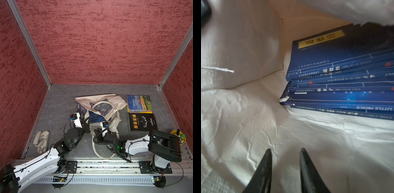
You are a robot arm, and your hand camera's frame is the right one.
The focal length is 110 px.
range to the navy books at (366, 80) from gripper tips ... 5.2 inches
